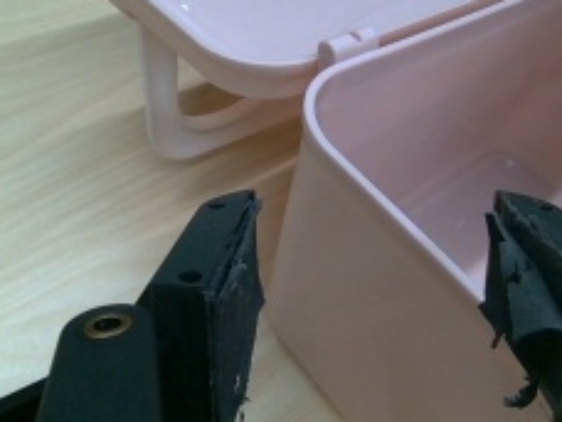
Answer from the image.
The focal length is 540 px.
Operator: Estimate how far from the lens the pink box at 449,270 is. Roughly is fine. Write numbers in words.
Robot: Eleven centimetres.
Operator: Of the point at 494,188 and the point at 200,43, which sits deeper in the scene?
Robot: The point at 494,188.
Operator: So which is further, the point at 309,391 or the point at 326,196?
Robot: The point at 309,391.
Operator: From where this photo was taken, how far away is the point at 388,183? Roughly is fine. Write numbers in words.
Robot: Twenty-six centimetres.
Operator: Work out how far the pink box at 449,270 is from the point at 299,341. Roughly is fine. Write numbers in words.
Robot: Twelve centimetres.
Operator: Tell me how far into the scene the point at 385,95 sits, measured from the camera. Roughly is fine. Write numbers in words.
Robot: Twenty centimetres.
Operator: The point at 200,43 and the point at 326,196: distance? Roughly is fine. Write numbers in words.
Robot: Eight centimetres.
